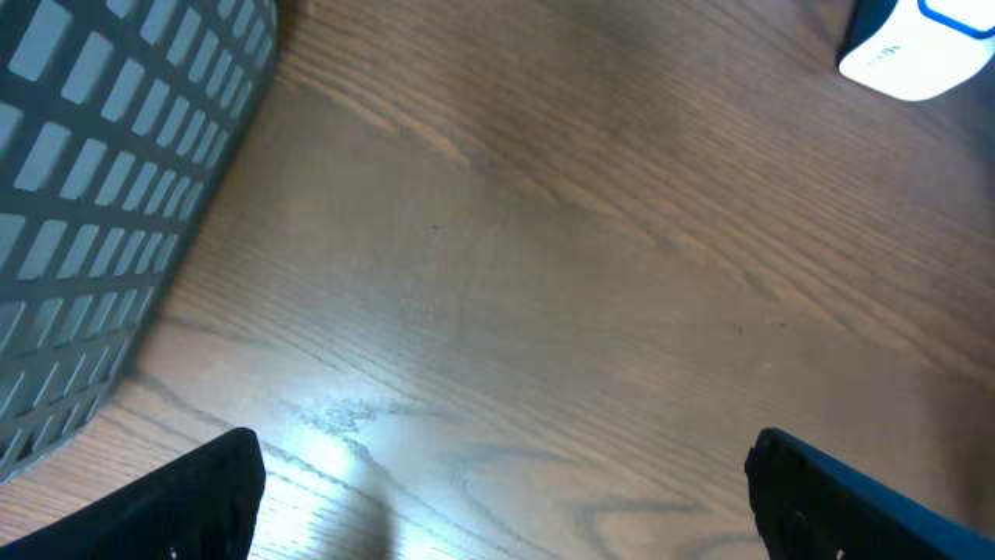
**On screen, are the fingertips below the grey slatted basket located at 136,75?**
yes

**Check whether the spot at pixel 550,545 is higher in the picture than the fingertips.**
no

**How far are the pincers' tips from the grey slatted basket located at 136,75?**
approximately 9.0 in

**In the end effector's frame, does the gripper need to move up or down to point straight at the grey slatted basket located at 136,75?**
up

